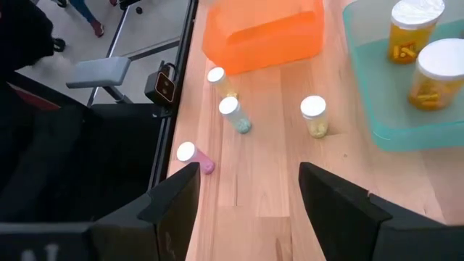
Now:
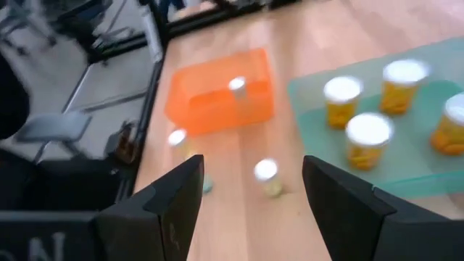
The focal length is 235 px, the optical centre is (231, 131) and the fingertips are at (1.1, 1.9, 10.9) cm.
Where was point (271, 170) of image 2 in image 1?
[318, 108]
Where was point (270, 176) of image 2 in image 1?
[316, 115]
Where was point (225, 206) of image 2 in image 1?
[264, 146]
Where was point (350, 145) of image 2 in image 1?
[417, 81]
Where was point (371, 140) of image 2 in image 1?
[447, 73]
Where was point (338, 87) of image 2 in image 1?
[408, 10]
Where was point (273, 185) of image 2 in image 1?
[319, 124]
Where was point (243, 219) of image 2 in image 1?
[284, 159]
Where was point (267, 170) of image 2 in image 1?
[313, 107]
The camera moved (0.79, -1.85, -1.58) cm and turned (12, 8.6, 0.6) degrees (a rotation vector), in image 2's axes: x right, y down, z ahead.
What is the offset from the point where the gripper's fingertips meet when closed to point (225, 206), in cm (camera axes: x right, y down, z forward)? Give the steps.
In image 1: (264, 146)
Lens distortion: small, but there's too little parallax to triangulate reliably
Estimated depth ≈ 33.1 cm
Right of the camera = (x − centre x) × depth ÷ focal length = (225 − 231) × 33.1 ÷ 235 = -0.8 cm
Down from the camera = (y − centre y) × depth ÷ focal length = (206 − 131) × 33.1 ÷ 235 = 10.6 cm
Offset = (right, down, depth) − fingertips = (-0.8, 10.6, 33.1) − (1.1, 1.9, 10.9) = (-1.9, 8.7, 22.2) cm
Between the fingers? no
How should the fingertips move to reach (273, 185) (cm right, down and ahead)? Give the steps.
In image 1: (319, 124)
Lens distortion: small
Without the rotation = (319, 124) rotated by (-12, -8.6, -0.6) degrees = (282, 172)
Parallax in y = 172 − 185 = -13 px
Pixels from centre = 172 − 131 = 41 px
Depth = (focal length × move down − pixels from centre × move ahead) ÷ parallax = (235 × (-1.85) − 41 × (-1.58)) ÷ (-13) = (-434.75 − (-64.78)) ÷ (-13) = -369.97 ÷ (-13) = 28.5 cm
Right of the camera = (x − centre x) × depth ÷ focal length = (273 − 231) × 28.5 ÷ 235 = 5.1 cm
Down from the camera = (y − centre y) × depth ÷ focal length = (185 − 131) × 28.5 ÷ 235 = 6.5 cm
Offset = (right, down, depth) − fingertips = (5.1, 6.5, 28.5) − (1.1, 1.9, 10.9) = (4.0, 4.6, 17.6) cm
Between the fingers? no
